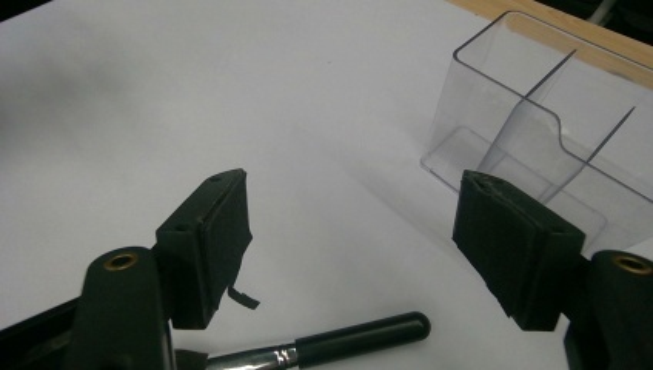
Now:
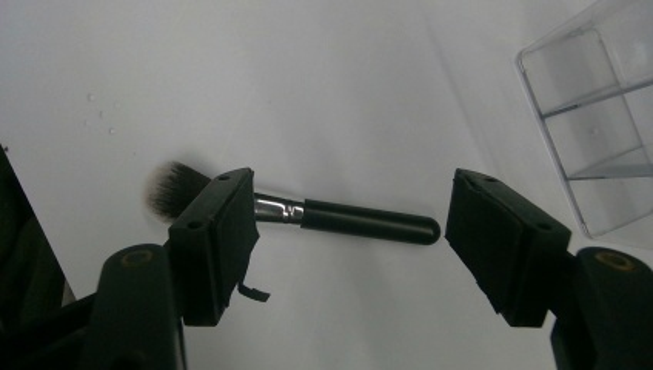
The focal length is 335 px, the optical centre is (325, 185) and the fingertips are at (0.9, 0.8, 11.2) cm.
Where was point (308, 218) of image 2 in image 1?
[303, 356]
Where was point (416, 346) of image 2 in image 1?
out of view
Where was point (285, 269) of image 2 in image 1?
out of view
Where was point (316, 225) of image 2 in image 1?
[313, 360]
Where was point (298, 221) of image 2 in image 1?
[295, 363]
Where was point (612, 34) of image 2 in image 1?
[476, 124]
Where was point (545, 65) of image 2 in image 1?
[443, 159]
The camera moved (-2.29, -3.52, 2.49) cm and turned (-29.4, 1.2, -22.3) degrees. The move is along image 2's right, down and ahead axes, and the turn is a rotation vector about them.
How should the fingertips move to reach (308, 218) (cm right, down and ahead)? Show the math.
Match in image 1: (303, 356)
Lens distortion: small
Corrected for the turn = (303, 356) rotated by (29.4, -1.2, 22.3) degrees = (273, 155)
Shift in y = 155 − 218 = -63 px
Pixels from centre = 155 − 185 = -30 px
Depth = (focal length × move down − pixels from centre × move ahead) ÷ shift = (335 × (-3.52) − (-30) × 2.49) ÷ (-63) = (-1179.2 − (-74.7)) ÷ (-63) = -1104.5 ÷ (-63) = 17.5 cm
Right of the camera = (x − centre x) × depth ÷ focal length = (308 − 325) × 17.5 ÷ 335 = -0.9 cm
Down from the camera = (y − centre y) × depth ÷ focal length = (218 − 185) × 17.5 ÷ 335 = 1.7 cm
Offset = (right, down, depth) − fingertips = (-0.9, 1.7, 17.5) − (0.9, 0.8, 11.2) = (-1.8, 0.9, 6.3) cm
Would closing now pinch that exact spot? no
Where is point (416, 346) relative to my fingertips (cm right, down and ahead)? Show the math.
Match in image 1: out of view, so can't triangulate
Estimated depth ≈ 20.1 cm
Right of the camera = (x − centre x) × depth ÷ focal length = (416 − 325) × 20.1 ÷ 335 = 5.5 cm
Down from the camera = (y − centre y) × depth ÷ focal length = (346 − 185) × 20.1 ÷ 335 = 9.7 cm
Offset = (right, down, depth) − fingertips = (5.5, 9.7, 20.1) − (0.9, 0.8, 11.2) = (4.6, 8.9, 8.9) cm
Would closing now pinch that exact spot? no
